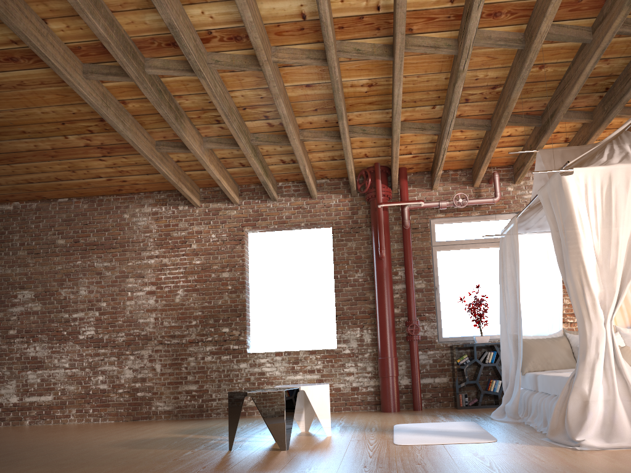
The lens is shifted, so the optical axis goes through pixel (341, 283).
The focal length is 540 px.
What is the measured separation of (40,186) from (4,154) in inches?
42.4

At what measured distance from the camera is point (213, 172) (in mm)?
6922

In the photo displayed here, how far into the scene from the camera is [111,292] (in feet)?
26.4

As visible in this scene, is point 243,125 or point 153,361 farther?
point 153,361

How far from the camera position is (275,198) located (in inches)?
312

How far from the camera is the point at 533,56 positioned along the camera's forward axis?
4778 mm

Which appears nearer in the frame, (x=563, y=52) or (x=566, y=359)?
(x=563, y=52)

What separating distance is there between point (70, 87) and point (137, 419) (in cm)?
456

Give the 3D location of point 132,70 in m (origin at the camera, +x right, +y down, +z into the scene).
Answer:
(-1.83, -1.85, 4.71)

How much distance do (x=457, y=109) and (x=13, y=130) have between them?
5.05 m

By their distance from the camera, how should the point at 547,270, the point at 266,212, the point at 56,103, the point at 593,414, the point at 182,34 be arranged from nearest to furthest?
the point at 593,414, the point at 182,34, the point at 56,103, the point at 547,270, the point at 266,212

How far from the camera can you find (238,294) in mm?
7893

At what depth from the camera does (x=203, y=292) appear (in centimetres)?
794

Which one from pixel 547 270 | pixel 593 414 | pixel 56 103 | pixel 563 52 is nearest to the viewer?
pixel 593 414

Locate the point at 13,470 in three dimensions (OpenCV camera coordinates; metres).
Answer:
(-2.49, 1.42, 4.12)

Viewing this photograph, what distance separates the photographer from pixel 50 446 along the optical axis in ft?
17.9

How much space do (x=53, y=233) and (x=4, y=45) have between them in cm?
404

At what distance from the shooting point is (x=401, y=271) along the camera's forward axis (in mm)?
7750

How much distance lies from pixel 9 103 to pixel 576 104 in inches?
241

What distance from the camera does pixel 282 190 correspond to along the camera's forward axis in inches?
317

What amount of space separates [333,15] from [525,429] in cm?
401

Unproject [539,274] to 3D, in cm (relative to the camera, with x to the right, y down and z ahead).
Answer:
(229, -11, 633)

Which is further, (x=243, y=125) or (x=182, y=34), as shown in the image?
(x=243, y=125)
